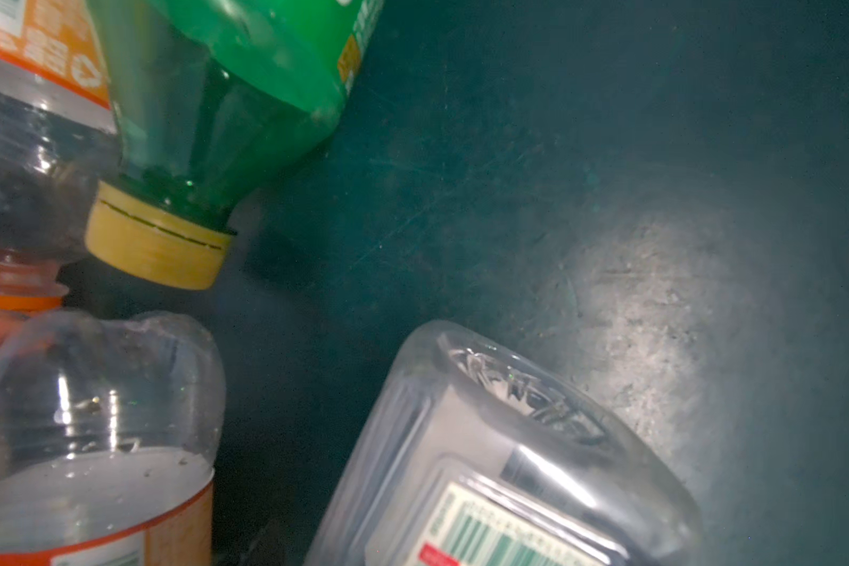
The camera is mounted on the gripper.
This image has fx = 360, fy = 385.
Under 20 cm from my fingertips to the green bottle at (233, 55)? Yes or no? yes
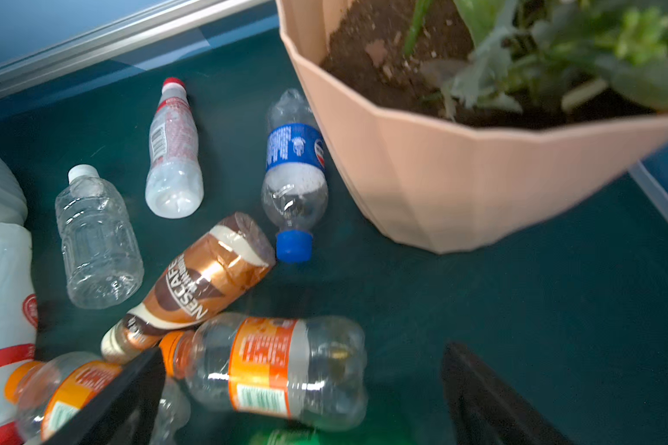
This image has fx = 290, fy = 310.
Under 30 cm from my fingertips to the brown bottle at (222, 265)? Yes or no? yes
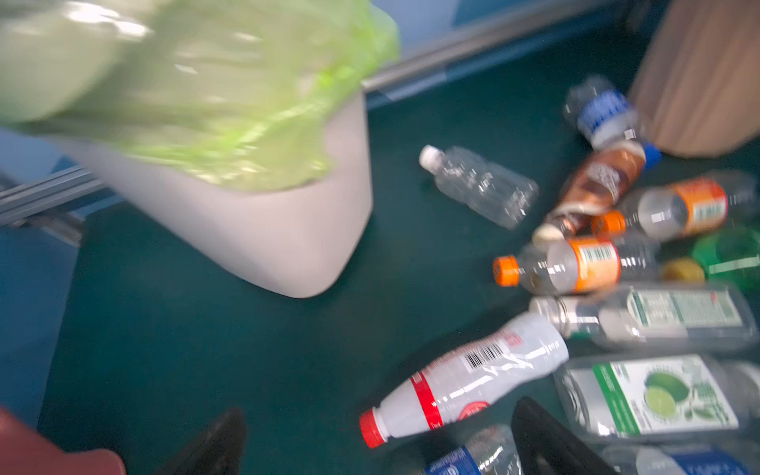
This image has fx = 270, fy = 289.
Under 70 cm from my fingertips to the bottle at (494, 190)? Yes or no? yes
